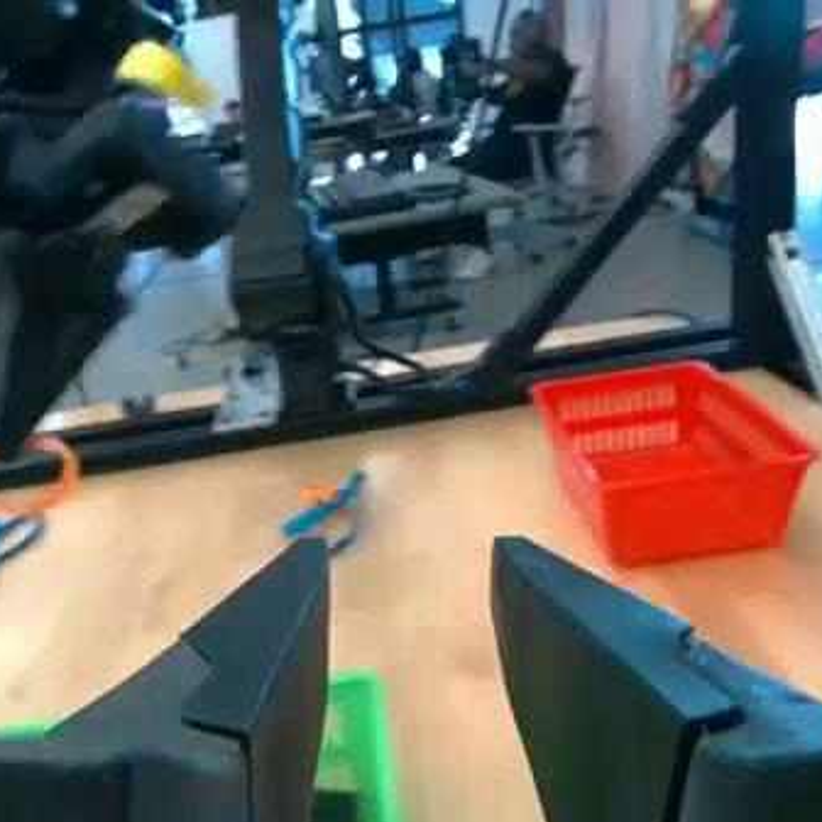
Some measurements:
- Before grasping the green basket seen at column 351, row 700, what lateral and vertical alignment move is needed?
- Left by 0.008 m, then down by 0.129 m
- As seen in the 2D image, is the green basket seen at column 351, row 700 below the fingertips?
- Yes
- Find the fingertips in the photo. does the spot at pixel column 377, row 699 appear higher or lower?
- Lower
